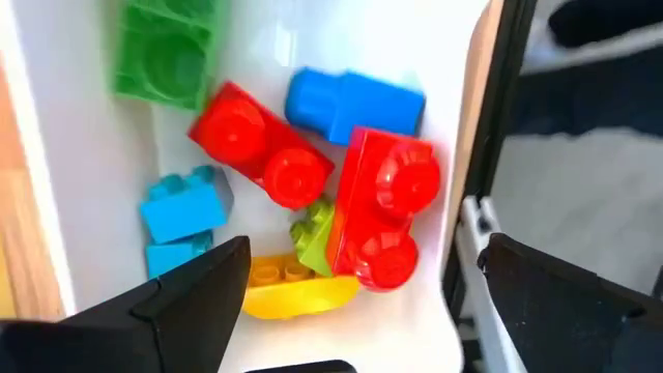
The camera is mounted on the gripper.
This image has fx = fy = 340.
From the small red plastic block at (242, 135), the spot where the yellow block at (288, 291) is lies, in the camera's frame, 1 cm right, 7 cm down and 3 cm forward.
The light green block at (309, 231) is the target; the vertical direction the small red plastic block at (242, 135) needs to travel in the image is down.
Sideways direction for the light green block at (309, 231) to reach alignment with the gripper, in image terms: right.
